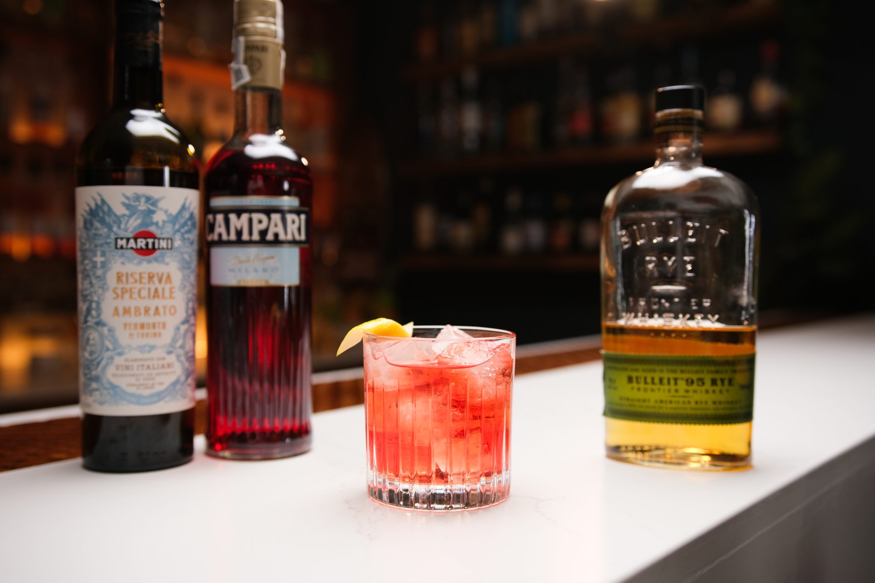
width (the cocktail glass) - 7.7 centimetres
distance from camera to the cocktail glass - 62.2 centimetres
